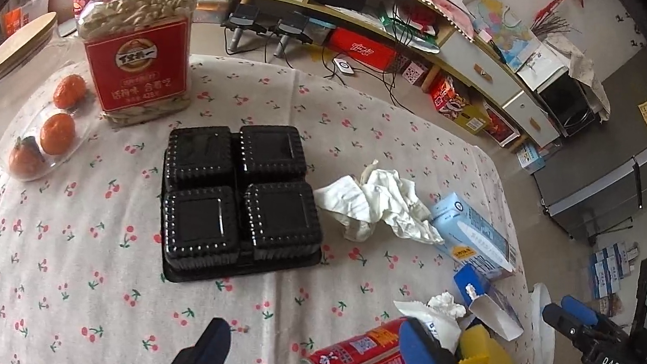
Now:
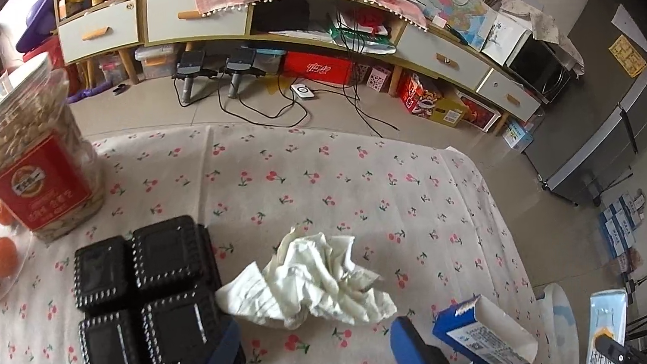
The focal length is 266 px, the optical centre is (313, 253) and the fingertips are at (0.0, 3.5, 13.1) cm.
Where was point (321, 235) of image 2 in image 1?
[395, 172]
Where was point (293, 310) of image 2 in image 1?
[375, 218]
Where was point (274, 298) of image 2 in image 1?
[366, 203]
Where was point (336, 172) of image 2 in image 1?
[394, 136]
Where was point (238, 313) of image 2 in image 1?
[333, 210]
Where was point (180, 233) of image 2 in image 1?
[287, 137]
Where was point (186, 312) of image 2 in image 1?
[291, 198]
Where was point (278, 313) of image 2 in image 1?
[366, 216]
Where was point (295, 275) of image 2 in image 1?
[379, 192]
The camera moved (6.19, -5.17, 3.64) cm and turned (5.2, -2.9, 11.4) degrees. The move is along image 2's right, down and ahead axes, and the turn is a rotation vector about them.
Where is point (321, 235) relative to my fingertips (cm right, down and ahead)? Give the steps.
Match in image 1: (395, 172)
Lens distortion: too large to triangulate
Depth by eye ≈ 17.7 cm
Right of the camera = (x - centre x) × depth / focal length = (321 - 313) × 17.7 / 266 = 0.5 cm
Down from the camera = (y - centre y) × depth / focal length = (235 - 253) × 17.7 / 266 = -1.2 cm
Offset = (right, down, depth) - fingertips = (0.5, -1.2, 17.7) - (0.0, 3.5, 13.1) = (0.5, -4.7, 4.6) cm
Is that point where the fingertips would close? no
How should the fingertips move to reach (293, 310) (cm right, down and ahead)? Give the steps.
Match in image 1: (375, 218)
Lens distortion: small
With the camera's turn undone = (375, 218) rotated by (-5.2, 2.9, -11.4) degrees = (383, 229)
Shift in x = 383 - 293 = 90 px
Pixels from centre = 383 - 313 = 70 px
Depth = (focal length × move right - pixels from centre × move ahead) / shift = (266 × 6.19 - 70 × 3.64) / 90 = (1646.54 - 254.8) / 90 = 1391.74 / 90 = 15.5 cm
Right of the camera = (x - centre x) × depth / focal length = (293 - 313) × 15.5 / 266 = -1.2 cm
Down from the camera = (y - centre y) × depth / focal length = (310 - 253) × 15.5 / 266 = 3.3 cm
Offset = (right, down, depth) - fingertips = (-1.2, 3.3, 15.5) - (0.0, 3.5, 13.1) = (-1.2, -0.2, 2.4) cm
Is that point where the fingertips would close? no
